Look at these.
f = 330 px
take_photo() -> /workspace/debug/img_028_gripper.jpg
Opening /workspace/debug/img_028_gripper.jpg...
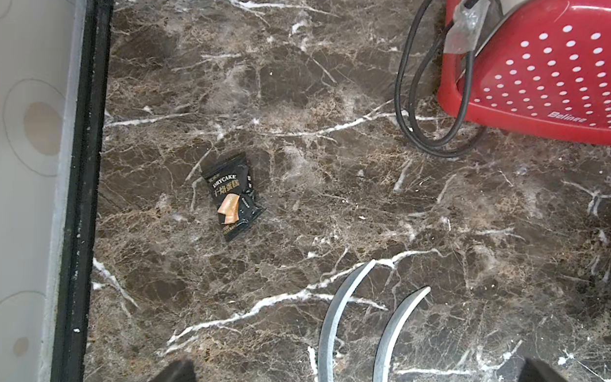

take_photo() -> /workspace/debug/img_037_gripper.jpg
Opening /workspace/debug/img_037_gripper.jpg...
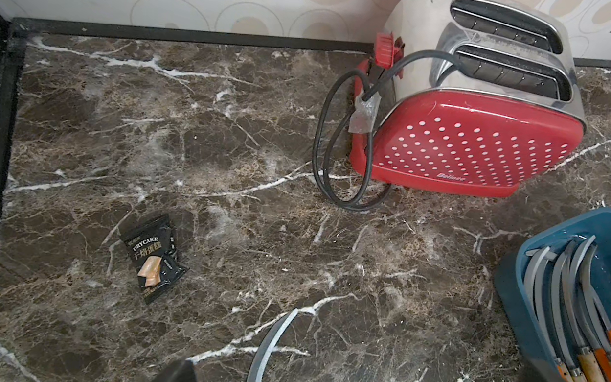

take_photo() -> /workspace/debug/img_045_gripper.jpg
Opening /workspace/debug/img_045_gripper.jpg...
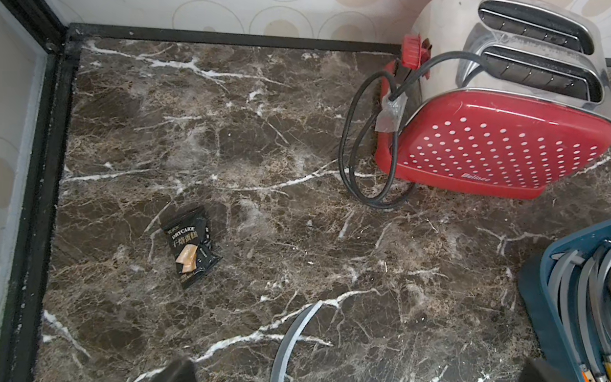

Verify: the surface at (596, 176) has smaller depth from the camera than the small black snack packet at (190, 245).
No
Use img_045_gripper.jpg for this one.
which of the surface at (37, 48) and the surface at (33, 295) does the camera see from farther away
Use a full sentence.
In terms of distance to the camera, between the surface at (37, 48) and the surface at (33, 295) the larger belongs to the surface at (37, 48).
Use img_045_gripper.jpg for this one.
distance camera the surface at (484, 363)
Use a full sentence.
The distance between the camera and the surface at (484, 363) comes out to 409mm.
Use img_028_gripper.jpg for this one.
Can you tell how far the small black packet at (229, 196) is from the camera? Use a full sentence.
Looking through the camera, the small black packet at (229, 196) is about 372mm away.
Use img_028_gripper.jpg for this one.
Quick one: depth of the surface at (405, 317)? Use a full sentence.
The surface at (405, 317) has a depth from the camera of 346mm.
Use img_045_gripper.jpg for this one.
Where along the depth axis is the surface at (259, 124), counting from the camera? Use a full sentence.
Measured from the camera, the surface at (259, 124) is 495mm away.
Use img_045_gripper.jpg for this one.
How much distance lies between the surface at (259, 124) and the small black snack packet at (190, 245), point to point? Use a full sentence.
The actual distance between the surface at (259, 124) and the small black snack packet at (190, 245) is close to 182mm.
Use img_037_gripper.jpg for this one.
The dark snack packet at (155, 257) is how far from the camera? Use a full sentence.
Relative to the camera, the dark snack packet at (155, 257) sits at a depth of 394mm.
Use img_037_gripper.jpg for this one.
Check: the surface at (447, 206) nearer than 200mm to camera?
No
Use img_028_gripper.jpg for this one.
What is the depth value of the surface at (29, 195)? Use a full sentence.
The camera sees the surface at (29, 195) at a depth of 416mm.
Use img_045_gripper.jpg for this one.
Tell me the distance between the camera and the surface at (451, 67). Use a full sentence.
The depth of the surface at (451, 67) is 334mm.
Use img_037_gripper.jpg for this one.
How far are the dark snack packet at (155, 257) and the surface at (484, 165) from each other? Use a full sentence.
Measured point to point, the dark snack packet at (155, 257) and the surface at (484, 165) are 408mm apart.
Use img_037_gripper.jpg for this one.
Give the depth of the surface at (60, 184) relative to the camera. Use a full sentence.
From where the picture was taken, the surface at (60, 184) is about 430mm away.
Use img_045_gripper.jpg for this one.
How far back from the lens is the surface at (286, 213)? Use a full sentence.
From the lens, the surface at (286, 213) is about 457mm away.
